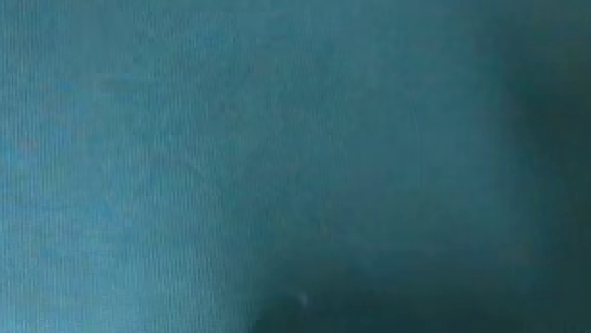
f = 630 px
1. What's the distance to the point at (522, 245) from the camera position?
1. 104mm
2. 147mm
2
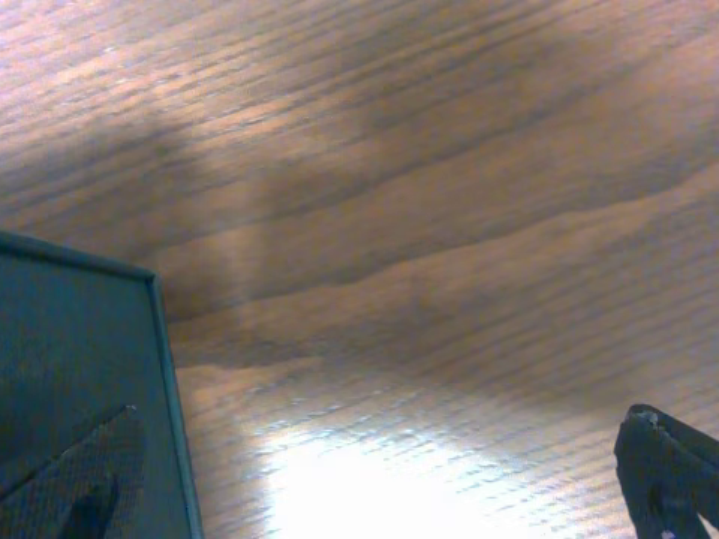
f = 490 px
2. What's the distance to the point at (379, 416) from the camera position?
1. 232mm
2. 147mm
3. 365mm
2
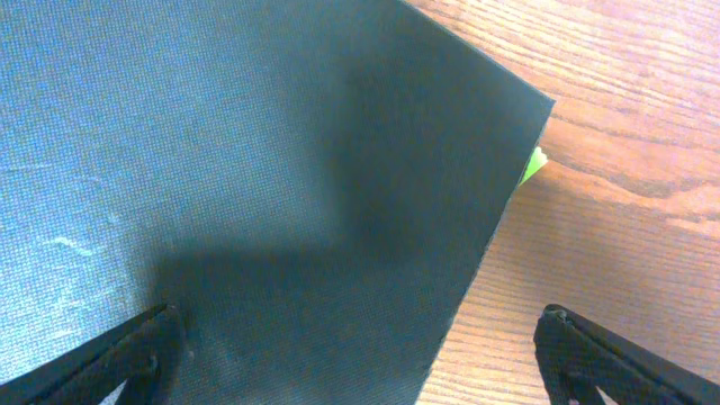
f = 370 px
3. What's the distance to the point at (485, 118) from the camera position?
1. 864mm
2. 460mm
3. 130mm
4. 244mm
3
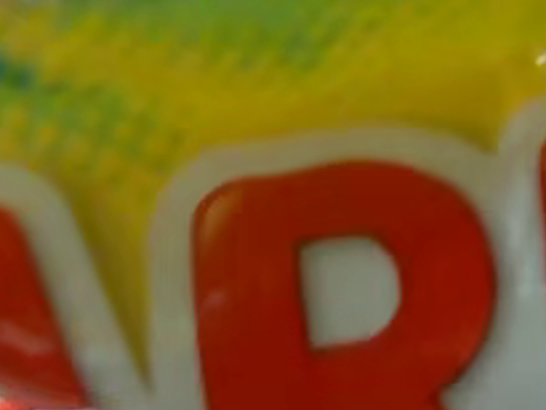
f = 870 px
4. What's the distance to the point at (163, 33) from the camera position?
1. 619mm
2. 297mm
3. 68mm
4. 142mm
3
